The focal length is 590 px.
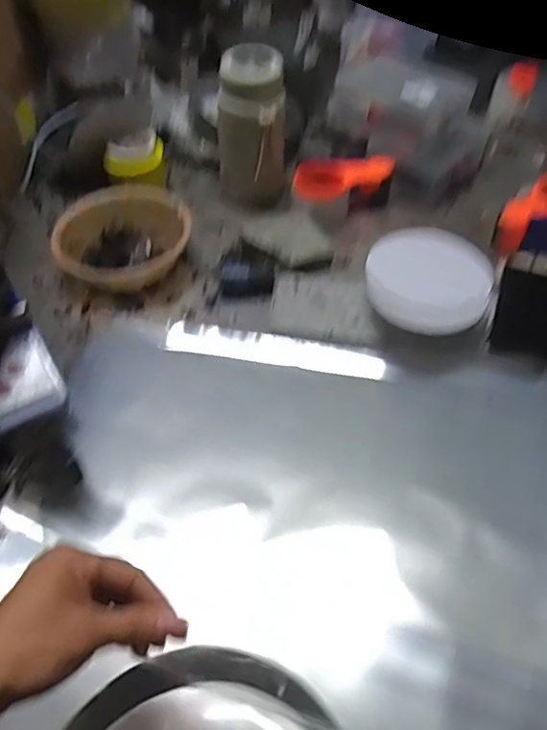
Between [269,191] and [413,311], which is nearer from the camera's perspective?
[413,311]

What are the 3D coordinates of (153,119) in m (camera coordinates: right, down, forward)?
(-0.207, -0.421, 1.006)

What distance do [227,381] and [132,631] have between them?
368 millimetres

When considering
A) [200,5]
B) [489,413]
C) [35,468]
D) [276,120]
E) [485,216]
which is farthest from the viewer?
[200,5]

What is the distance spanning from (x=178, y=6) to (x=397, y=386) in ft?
2.903

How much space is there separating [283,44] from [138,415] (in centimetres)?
75.5

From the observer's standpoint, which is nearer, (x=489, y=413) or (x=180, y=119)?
(x=489, y=413)

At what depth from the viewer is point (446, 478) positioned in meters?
0.619

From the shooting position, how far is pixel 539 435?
64.0cm

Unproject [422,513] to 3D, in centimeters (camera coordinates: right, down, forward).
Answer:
(15.2, 15.1, 59.8)

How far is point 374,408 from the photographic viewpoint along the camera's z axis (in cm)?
67.6

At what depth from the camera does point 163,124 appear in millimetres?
1012

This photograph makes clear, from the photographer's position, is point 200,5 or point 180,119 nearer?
point 180,119

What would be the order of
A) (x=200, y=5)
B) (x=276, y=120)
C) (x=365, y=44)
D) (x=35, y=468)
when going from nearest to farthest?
(x=35, y=468) → (x=276, y=120) → (x=200, y=5) → (x=365, y=44)

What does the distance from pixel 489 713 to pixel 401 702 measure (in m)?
0.072

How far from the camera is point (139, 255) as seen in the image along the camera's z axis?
2.644 feet

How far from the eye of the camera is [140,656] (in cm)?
38.5

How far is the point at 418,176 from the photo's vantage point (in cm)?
91.8

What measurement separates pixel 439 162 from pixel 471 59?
526mm

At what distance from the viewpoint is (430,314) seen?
66.2 cm

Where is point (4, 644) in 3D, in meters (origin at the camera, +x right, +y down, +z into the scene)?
(-0.144, 0.149, 0.314)

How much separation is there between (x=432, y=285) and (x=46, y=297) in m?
0.505

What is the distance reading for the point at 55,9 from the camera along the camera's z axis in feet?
2.812
